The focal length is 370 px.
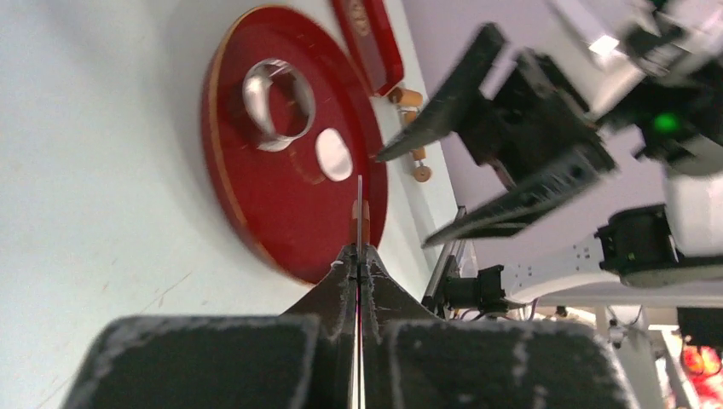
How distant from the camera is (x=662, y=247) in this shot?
0.45 meters

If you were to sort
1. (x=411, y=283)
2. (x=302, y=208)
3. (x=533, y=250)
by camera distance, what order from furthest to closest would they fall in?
(x=533, y=250) > (x=411, y=283) > (x=302, y=208)

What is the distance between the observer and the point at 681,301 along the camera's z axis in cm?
89.1

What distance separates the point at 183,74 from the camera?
0.945 ft

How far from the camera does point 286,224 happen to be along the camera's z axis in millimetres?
364

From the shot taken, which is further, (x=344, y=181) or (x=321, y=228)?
(x=344, y=181)

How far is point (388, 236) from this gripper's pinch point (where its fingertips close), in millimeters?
426

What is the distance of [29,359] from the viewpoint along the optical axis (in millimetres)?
186

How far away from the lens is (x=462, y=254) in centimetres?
90.6

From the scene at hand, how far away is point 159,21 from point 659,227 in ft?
1.91

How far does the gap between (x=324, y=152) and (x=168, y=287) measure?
0.767 feet

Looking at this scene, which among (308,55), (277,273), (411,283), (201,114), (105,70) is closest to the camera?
(105,70)

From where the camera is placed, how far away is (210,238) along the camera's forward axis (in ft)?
0.95

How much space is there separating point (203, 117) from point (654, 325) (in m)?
1.25

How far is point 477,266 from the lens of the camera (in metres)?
1.03

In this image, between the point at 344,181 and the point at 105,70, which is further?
the point at 344,181

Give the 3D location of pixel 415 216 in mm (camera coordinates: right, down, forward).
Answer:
(96, 21, 686)

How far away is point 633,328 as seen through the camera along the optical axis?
41.22 inches

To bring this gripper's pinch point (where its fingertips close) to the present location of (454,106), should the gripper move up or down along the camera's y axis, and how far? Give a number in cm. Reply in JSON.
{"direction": "up", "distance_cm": 9.1}

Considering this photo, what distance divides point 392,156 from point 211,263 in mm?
167

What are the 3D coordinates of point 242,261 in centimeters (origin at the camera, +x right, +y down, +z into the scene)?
(-10.5, 4.9, 31.6)

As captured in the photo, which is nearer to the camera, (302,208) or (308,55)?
(302,208)

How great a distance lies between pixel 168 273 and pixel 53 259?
2.67 inches

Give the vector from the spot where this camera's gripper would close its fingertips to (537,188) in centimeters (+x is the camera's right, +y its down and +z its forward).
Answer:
(10.7, -2.9, 7.3)

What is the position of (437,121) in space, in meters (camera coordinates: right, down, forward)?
(0.055, -0.062, 0.275)

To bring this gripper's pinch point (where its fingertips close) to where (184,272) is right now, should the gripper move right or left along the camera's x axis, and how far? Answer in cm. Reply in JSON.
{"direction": "left", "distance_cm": 13.0}

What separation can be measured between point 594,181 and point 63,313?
300 mm
